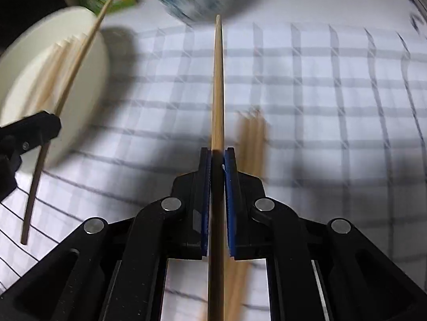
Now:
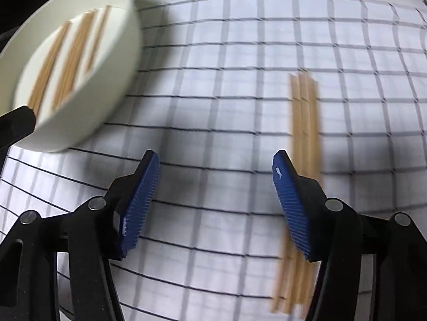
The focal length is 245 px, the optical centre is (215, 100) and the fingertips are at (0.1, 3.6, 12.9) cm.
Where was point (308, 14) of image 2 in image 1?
[271, 45]
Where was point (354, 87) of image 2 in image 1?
[312, 128]
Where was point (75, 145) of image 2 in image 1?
[48, 169]
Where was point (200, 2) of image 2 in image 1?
[164, 33]
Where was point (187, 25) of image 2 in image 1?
[149, 56]
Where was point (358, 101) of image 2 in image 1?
[315, 147]
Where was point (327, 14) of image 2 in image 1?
[292, 45]
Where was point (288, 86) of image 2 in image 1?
[237, 127]
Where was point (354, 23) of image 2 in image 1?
[322, 53]
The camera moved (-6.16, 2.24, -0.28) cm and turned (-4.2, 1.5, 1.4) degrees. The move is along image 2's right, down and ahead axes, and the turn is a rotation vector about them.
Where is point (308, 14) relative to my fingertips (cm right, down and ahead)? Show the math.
In image 1: (271, 45)
Lens distortion: too large to triangulate
Estimated depth ≈ 28.9 cm
Right of the camera ≈ 12.0 cm
Down from the camera ≈ -11.2 cm
Offset = (right, down, depth) − fingertips = (12.0, -11.2, 28.9) − (0.1, 3.6, 12.9) = (11.9, -14.8, 16.0) cm
Would the fingertips close on that exact spot? no
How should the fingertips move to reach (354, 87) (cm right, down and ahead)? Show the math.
In image 1: (312, 128)
Lens distortion: too large to triangulate
Estimated depth ≈ 23.9 cm
Right of the camera ≈ 15.2 cm
Down from the camera ≈ -1.5 cm
Offset = (right, down, depth) − fingertips = (15.2, -1.5, 23.9) − (0.1, 3.6, 12.9) = (15.1, -5.1, 11.0) cm
Would the fingertips close on that exact spot? no
